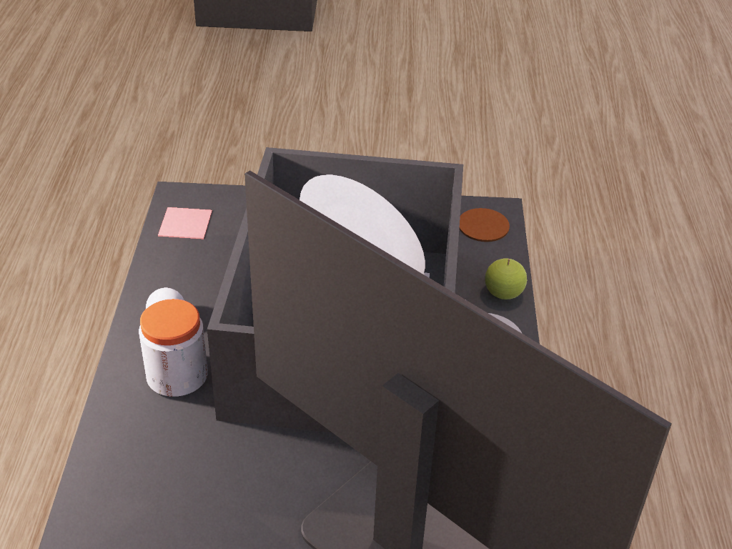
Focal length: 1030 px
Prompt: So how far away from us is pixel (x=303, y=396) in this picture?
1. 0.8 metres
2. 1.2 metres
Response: 2

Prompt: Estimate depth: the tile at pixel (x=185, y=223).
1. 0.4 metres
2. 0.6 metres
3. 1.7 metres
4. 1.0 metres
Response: 3

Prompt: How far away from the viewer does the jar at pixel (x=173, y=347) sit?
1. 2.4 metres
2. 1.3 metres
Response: 2

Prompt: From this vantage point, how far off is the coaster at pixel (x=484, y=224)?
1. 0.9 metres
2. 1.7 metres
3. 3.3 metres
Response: 2

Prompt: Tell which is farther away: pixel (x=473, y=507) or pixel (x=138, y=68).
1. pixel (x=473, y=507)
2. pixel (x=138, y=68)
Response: 2

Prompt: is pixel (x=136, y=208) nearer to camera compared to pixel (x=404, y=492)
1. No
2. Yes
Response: 1

